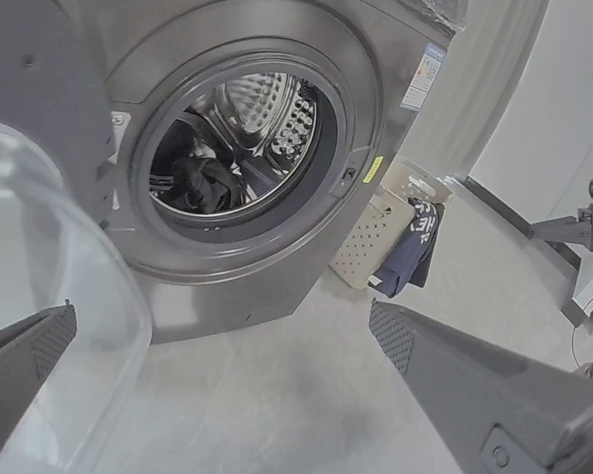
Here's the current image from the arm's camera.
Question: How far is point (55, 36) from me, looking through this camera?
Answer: Estimated at 10.6 centimetres.

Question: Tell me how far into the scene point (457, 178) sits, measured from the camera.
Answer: Maybe 251.1 centimetres.

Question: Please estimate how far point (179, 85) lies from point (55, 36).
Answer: I'd say 17.7 centimetres.

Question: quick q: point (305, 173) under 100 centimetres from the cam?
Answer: yes

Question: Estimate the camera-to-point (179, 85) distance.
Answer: Its depth is about 27.5 centimetres.

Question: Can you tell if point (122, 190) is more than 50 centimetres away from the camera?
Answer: no

